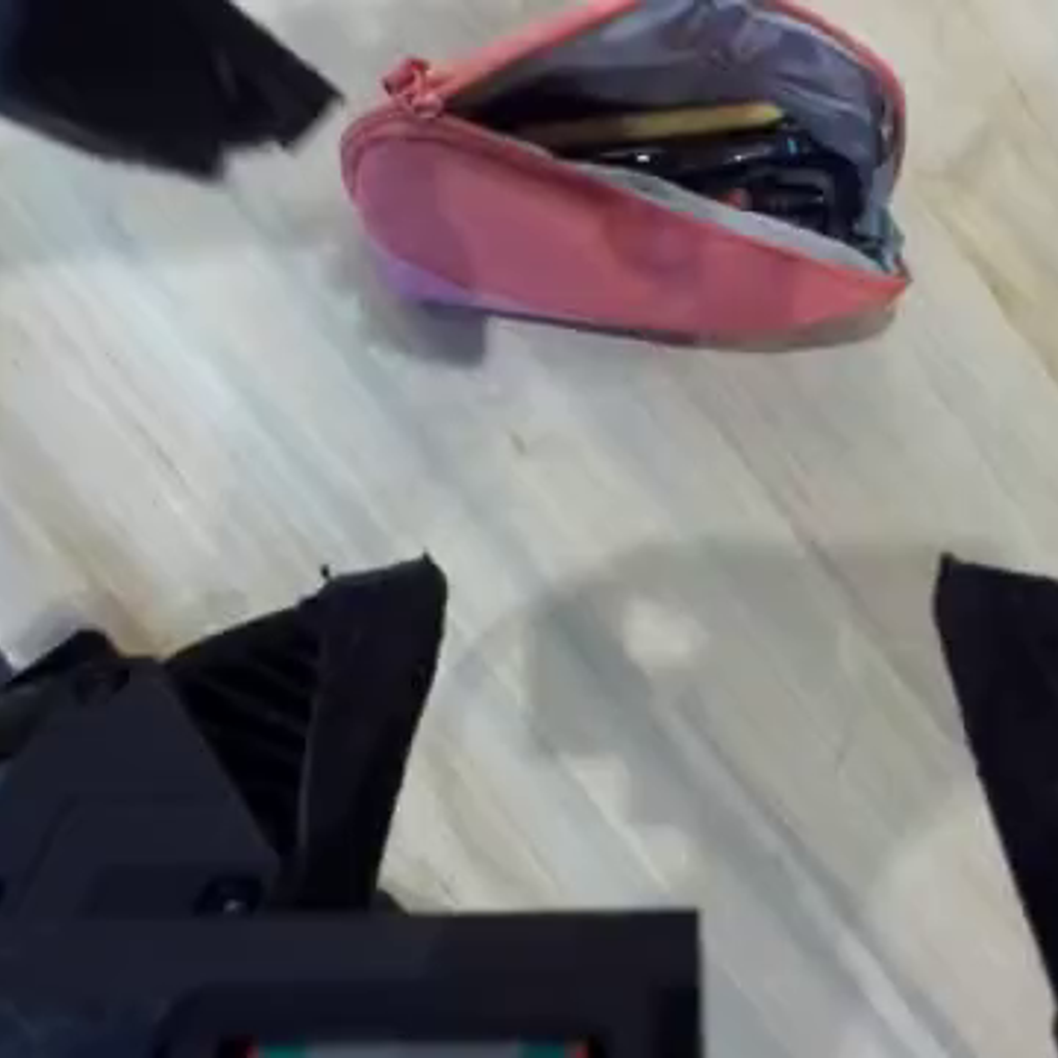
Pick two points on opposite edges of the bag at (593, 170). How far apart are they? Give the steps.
Actual size ≈ 21.9 cm
Opposite edges: (345, 170), (897, 170)
Size in the image = 897 - 345 = 552 px
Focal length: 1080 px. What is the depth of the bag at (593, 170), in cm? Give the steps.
Distance from the camera = focal length × actual size / size in the image = 1080 × 21.9 / 552 = 42.8 cm
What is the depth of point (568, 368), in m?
0.481
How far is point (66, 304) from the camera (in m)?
0.472
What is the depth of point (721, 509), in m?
0.485
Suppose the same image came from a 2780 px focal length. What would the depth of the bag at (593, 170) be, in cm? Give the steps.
Distance from the camera = focal length × actual size / size in the image = 2780 × 21.9 / 552 = 110.3 cm
